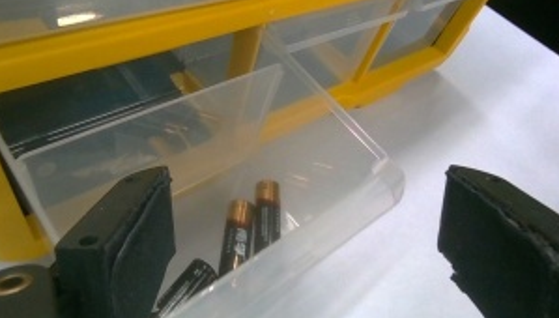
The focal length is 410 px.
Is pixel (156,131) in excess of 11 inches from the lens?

No.

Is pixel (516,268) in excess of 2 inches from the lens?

Yes.

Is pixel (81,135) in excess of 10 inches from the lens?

No.

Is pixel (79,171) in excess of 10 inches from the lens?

No.

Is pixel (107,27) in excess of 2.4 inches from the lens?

Yes.

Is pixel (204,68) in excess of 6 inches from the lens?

Yes.

